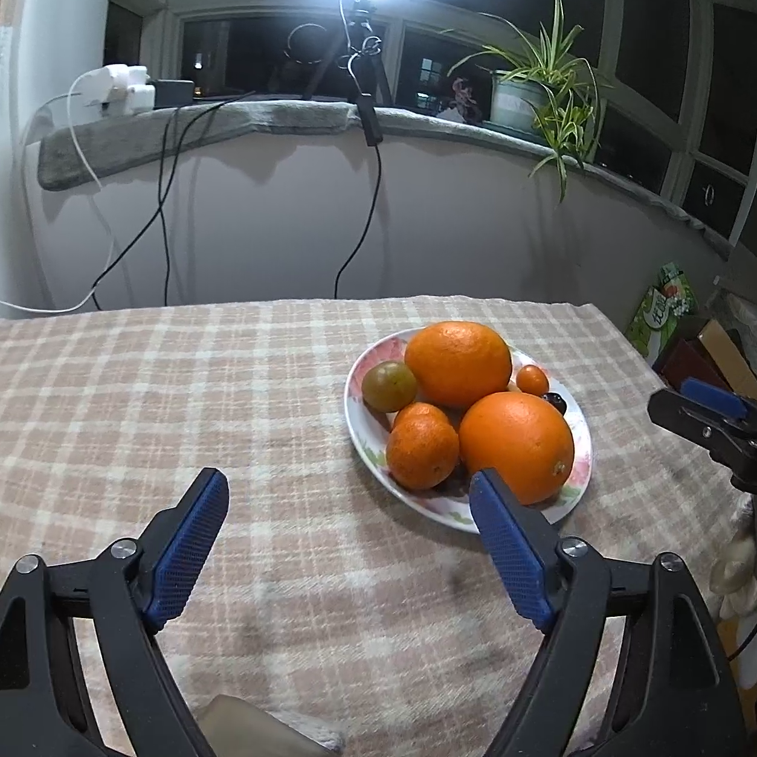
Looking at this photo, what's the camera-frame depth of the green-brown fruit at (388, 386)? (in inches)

8.7 in.

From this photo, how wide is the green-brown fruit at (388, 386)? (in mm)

34 mm.

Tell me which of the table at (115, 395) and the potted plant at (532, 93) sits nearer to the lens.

The table.

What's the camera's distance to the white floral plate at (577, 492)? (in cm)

18.9 cm.

